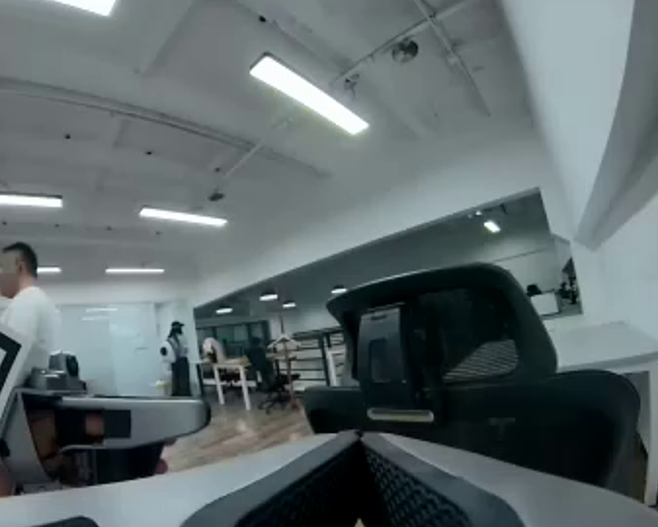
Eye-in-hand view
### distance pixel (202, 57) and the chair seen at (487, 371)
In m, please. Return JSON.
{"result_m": 3.104}

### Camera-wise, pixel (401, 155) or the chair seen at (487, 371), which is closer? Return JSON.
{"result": "chair seen at (487, 371)"}

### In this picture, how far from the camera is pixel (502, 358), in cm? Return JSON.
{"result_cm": 32.7}

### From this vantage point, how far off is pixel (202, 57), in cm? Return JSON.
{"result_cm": 229.7}

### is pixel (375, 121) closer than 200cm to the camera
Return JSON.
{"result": false}

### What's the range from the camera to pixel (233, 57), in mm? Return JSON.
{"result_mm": 2367}

